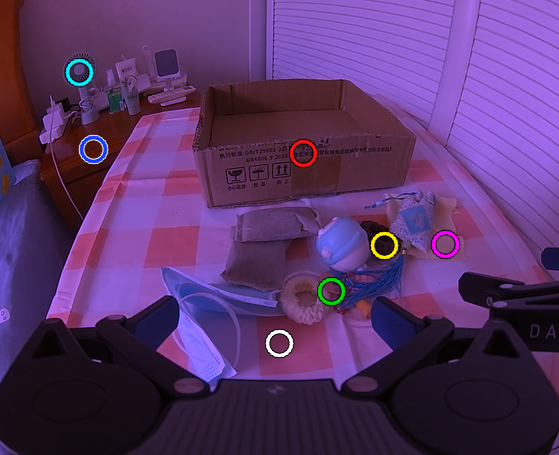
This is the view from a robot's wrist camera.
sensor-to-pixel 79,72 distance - 23.2 inches.
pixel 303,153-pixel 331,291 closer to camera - Pixel 331,291.
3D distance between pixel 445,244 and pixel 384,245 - 3.3 inches.
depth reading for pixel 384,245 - 10.7 inches.
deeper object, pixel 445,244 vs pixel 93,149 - Pixel 93,149.
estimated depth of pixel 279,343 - 8.6 inches.
